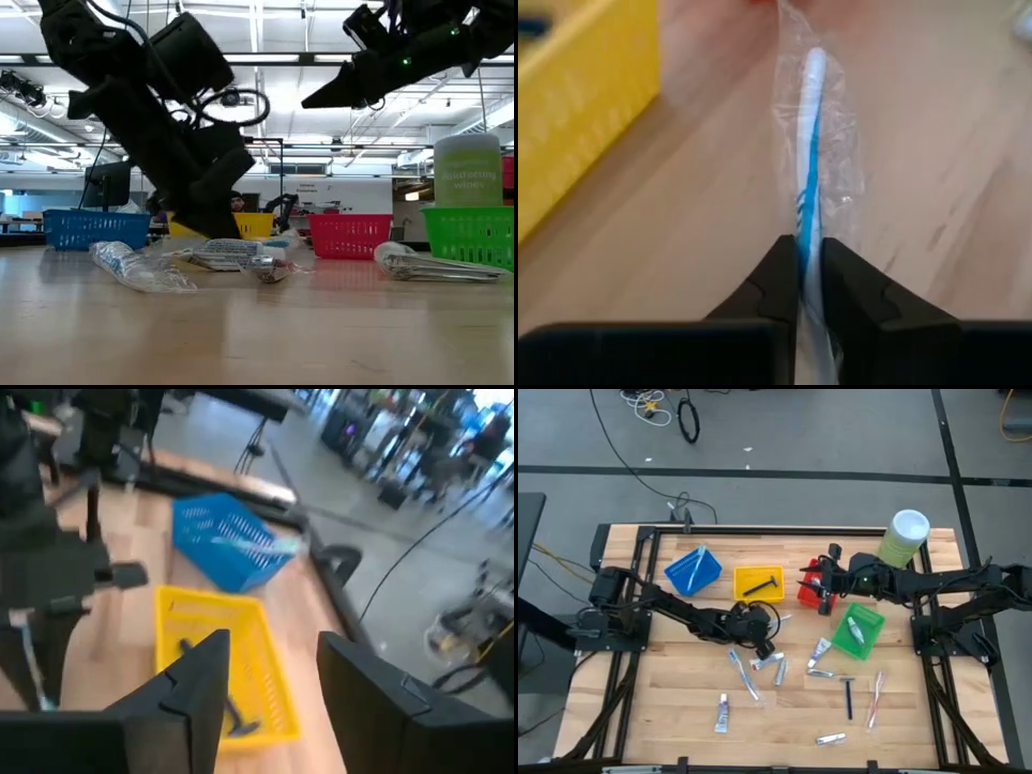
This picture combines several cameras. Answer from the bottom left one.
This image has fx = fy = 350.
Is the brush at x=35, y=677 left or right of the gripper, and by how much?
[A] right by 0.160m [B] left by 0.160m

B

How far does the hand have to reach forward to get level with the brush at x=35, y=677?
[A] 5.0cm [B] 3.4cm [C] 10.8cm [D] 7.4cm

C

